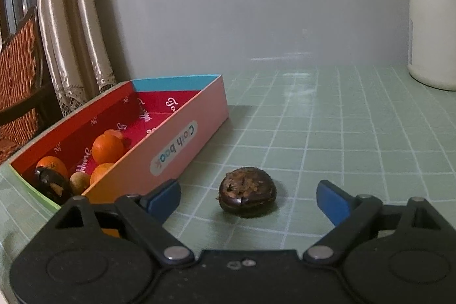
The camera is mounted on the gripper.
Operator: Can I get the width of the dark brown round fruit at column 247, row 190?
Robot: Something like 4 cm.
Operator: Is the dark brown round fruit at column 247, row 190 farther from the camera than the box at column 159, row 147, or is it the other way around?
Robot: Farther: the box
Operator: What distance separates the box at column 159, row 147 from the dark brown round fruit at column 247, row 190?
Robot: 8 cm or so.
